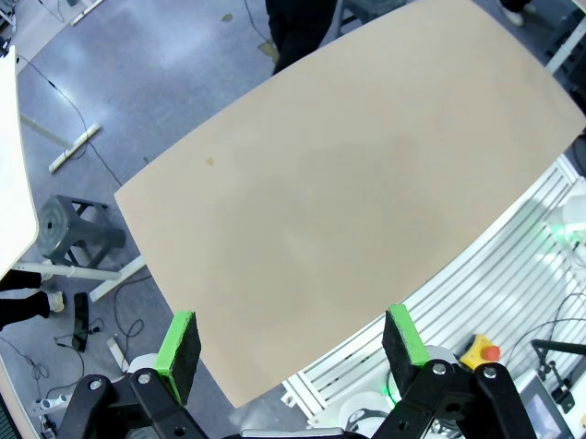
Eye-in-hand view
| viewer distance to the beige table at (348, 200) (inches) | 27.6 |
| estimated 3D distance, the spot at pixel (96, 254) to the beige table at (348, 200) (inches) | 64.2 |
| lens-to-spot at pixel (325, 382) distance (inches) | 29.7 |
| the spot at pixel (293, 111) observed depth (inches) | 30.0 |
| distance from camera to the spot at pixel (96, 254) (inches) | 67.3 |
| the spot at pixel (475, 71) distance to camera (inches) | 28.8 |
| the spot at pixel (568, 210) z distance from camera (inches) | 28.0 |
